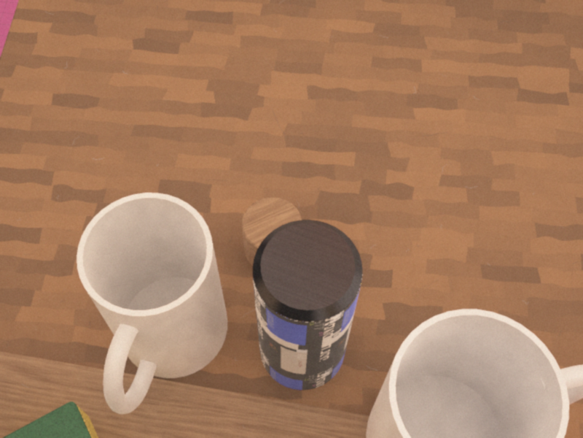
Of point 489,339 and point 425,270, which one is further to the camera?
point 425,270

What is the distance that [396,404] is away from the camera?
35.1 centimetres

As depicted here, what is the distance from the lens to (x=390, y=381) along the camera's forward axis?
356mm

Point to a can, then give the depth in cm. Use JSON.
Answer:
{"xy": [305, 301], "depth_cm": 35.4}

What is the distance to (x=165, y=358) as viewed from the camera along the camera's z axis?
1.428 ft

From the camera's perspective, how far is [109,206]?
400mm

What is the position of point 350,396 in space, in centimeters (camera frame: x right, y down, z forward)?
(3.6, 10.9, 46.9)

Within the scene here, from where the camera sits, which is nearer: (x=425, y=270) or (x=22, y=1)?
(x=425, y=270)

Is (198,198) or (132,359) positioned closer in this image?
(132,359)

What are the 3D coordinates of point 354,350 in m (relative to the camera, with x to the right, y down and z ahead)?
(0.040, 0.083, 0.482)

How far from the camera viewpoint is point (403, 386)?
465 mm

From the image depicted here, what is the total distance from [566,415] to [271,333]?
146 millimetres

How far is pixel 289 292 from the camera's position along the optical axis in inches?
14.02

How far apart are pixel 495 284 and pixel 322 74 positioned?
20.5 cm

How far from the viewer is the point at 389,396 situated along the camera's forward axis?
13.91 inches

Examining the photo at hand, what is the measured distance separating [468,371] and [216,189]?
21.1 centimetres

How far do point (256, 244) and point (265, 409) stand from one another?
0.330 feet

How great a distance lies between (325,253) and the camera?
0.365 m
